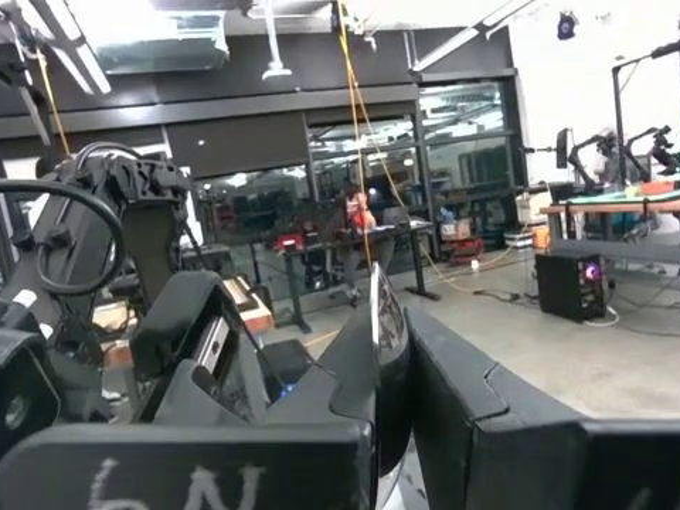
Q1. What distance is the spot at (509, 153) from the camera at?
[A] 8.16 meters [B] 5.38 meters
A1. [B]

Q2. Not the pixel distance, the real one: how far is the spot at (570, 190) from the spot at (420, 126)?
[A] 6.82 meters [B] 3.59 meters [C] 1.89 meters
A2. [C]

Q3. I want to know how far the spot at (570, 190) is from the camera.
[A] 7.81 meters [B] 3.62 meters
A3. [B]

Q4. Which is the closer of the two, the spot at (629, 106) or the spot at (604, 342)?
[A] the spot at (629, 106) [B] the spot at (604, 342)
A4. [B]

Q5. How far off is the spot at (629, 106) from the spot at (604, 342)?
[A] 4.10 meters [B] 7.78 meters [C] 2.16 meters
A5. [C]

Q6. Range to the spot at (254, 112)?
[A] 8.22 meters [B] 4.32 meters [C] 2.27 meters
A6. [B]

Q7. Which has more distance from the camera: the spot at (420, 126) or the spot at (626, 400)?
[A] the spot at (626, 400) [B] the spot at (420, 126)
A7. [B]

